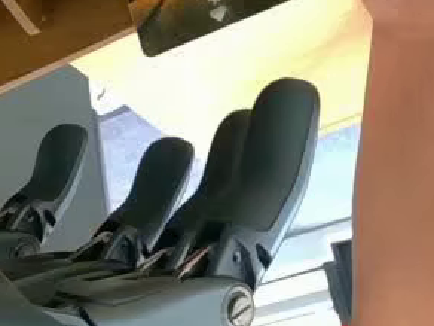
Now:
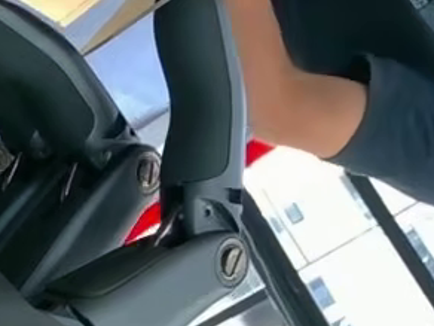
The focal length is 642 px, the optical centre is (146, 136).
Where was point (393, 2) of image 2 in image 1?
out of view
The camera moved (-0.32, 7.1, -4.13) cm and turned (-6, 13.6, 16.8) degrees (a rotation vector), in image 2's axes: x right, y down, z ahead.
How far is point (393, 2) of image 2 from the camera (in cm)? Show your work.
Match in image 1: out of view, so can't triangulate
Estimated depth ≈ 52.4 cm
